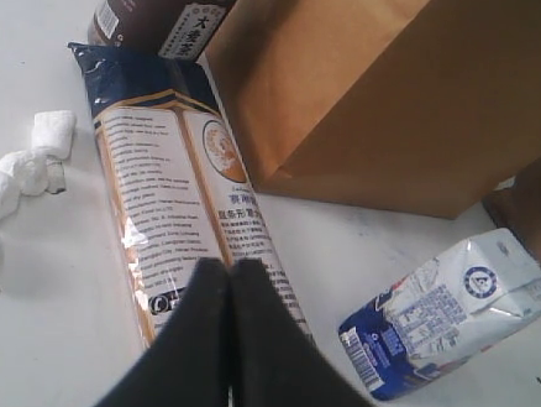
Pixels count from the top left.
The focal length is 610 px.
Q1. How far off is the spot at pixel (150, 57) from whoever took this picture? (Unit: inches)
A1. Close to 14.0 in.

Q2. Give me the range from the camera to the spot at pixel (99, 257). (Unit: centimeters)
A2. I'd estimate 29.5 cm.

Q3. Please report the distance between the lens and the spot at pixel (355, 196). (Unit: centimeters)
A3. I'd estimate 42.4 cm.

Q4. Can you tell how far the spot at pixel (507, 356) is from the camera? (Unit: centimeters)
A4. Roughly 44.5 cm from the viewpoint.

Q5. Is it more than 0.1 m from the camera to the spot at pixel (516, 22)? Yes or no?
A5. yes

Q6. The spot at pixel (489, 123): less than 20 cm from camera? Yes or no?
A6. no

